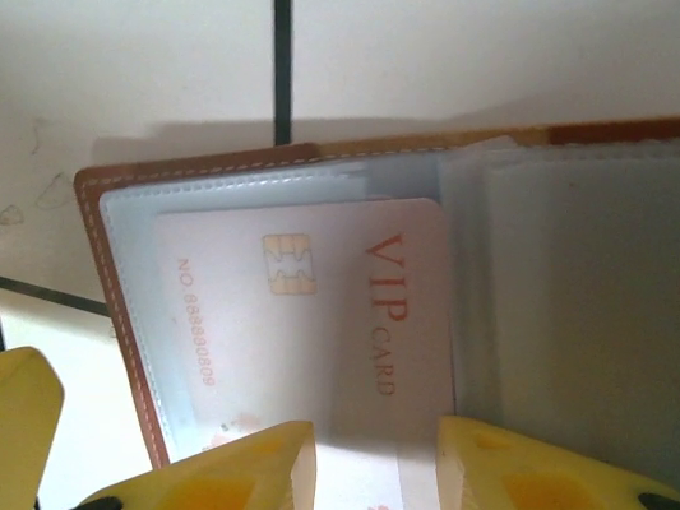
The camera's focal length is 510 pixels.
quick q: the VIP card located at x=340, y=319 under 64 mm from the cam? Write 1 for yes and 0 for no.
0
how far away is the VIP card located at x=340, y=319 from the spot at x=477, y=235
30 mm
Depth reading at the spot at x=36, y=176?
131 mm
